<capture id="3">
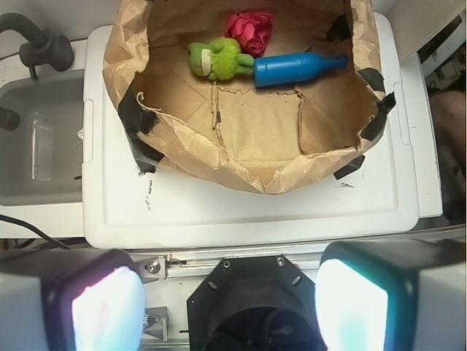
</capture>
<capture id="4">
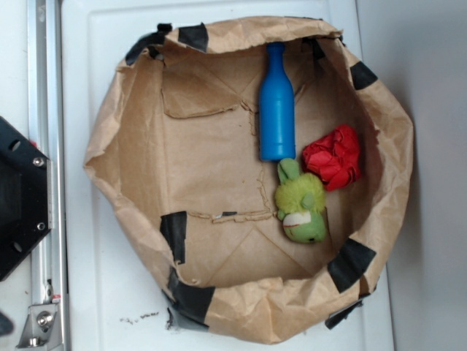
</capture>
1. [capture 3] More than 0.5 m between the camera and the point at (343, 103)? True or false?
False
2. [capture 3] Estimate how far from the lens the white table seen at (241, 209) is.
0.287 m
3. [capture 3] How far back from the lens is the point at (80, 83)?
0.317 m
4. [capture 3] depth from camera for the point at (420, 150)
0.295 m
